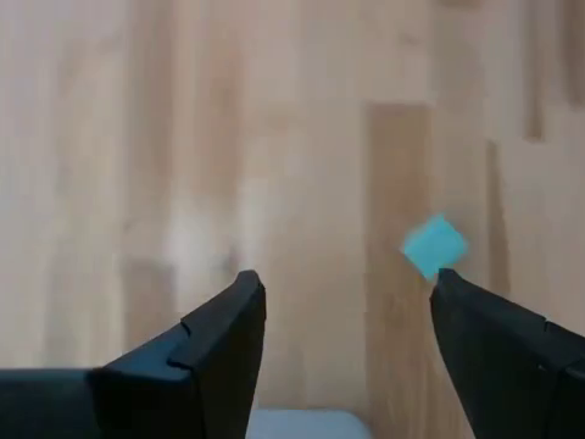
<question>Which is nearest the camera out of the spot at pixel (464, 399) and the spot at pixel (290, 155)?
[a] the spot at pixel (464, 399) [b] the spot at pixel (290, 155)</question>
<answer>[a] the spot at pixel (464, 399)</answer>
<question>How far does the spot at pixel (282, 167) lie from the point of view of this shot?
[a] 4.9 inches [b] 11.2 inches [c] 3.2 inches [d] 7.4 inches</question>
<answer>[b] 11.2 inches</answer>
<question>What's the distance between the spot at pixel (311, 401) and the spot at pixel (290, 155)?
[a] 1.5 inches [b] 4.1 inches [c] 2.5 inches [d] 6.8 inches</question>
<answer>[d] 6.8 inches</answer>
